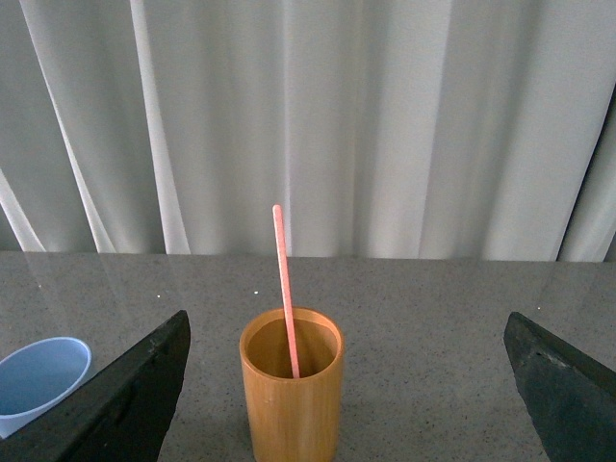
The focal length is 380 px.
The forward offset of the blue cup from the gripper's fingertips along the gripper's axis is 0.16 m.
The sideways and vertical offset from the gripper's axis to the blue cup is 0.25 m left and 0.21 m down.
